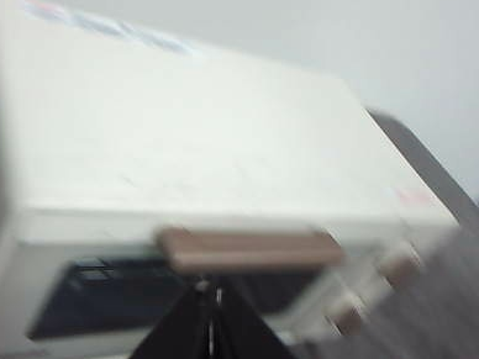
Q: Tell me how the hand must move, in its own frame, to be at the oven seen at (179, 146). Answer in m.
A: Left: 0.021 m, down: 0.044 m, forward: 0.226 m.
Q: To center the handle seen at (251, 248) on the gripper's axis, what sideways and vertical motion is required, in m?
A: Right: 0.022 m, down: 0.095 m.
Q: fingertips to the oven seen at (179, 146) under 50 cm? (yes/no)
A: Yes.
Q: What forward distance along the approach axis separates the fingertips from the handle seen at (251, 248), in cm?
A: 18.7 cm.
